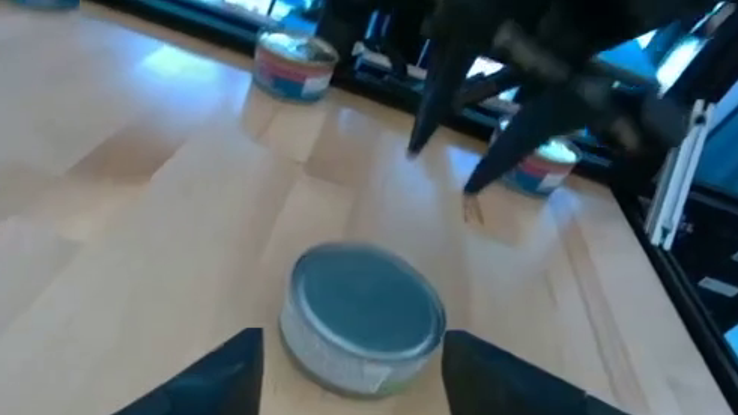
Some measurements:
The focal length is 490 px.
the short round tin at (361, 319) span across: 8 centimetres
